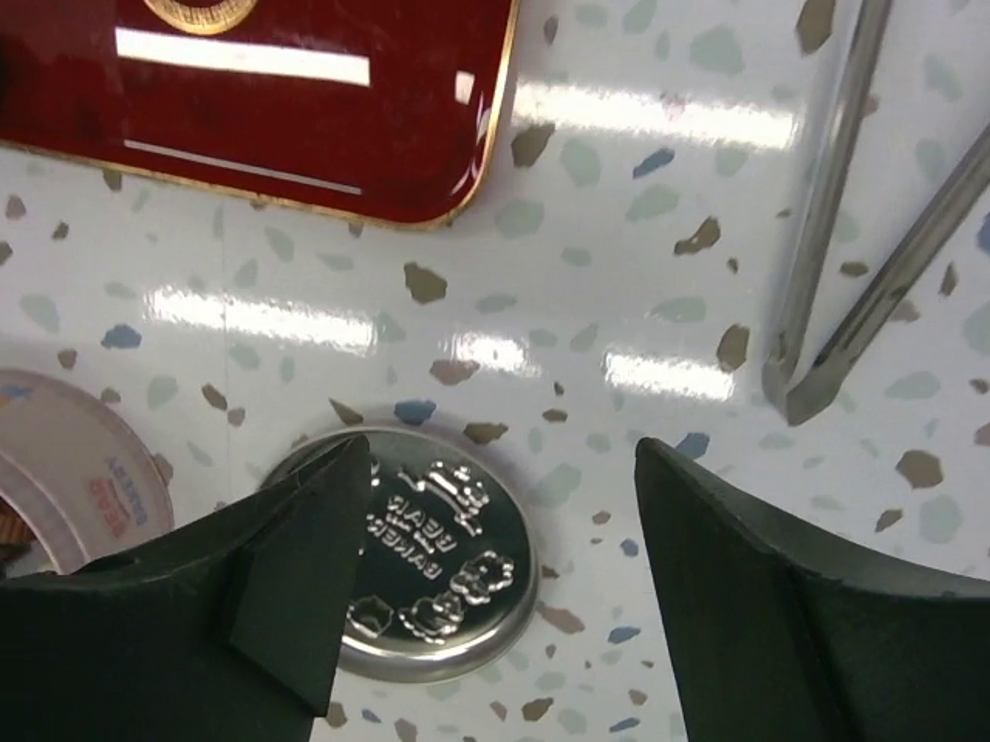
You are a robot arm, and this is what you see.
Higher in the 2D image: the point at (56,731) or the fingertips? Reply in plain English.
The fingertips are higher in the 2D image.
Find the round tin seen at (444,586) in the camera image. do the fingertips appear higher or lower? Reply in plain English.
In the camera image, the fingertips appear higher than the round tin seen at (444,586).
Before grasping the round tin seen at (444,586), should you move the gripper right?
no
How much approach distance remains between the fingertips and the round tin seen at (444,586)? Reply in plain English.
It's 29 mm.
